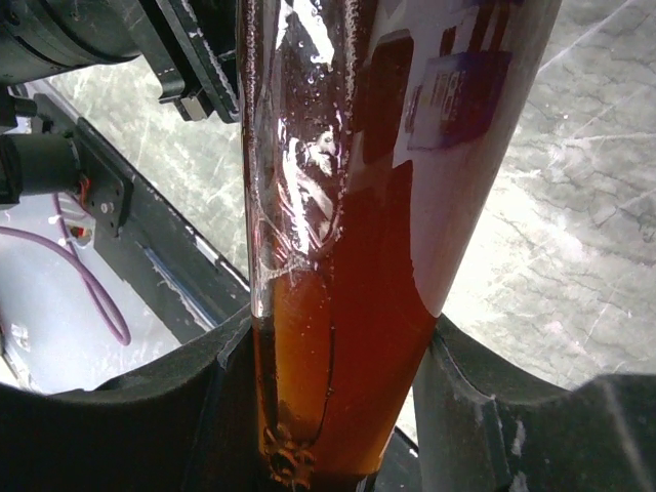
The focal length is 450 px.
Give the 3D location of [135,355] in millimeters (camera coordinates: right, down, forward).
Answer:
(-217, 124, 522)

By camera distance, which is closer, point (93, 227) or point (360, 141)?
point (360, 141)

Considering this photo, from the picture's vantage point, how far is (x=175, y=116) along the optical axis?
39.1cm

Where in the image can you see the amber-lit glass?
[360, 256]

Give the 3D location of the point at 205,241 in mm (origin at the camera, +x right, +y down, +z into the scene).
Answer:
(-107, -4, 399)

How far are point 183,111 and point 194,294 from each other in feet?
0.94

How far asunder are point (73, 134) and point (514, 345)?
19.08 inches

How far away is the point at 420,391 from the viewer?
107 mm

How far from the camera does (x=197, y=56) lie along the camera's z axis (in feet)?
0.48

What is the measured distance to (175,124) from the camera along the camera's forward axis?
15.48 inches

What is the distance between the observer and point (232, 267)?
1.260 feet

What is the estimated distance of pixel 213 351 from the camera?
3.67 inches

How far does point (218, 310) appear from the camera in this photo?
1.326ft

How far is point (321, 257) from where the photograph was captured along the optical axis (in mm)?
87

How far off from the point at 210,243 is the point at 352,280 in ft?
1.06

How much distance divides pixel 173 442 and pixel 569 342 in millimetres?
217

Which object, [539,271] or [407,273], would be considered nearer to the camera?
[407,273]
